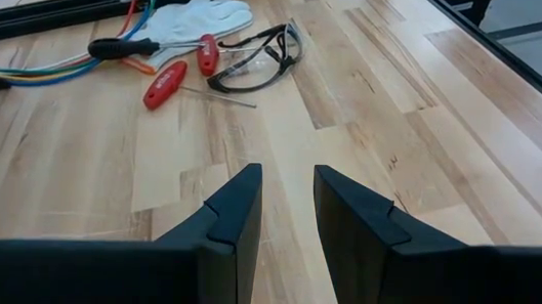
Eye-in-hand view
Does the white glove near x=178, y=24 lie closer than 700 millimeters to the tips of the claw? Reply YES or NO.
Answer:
YES
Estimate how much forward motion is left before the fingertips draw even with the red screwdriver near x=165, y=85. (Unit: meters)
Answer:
0.271
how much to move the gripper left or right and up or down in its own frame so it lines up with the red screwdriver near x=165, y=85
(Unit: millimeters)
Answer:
left: 117, down: 33
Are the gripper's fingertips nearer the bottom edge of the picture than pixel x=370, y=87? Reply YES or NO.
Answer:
YES
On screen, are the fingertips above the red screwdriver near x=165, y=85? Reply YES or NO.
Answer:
NO
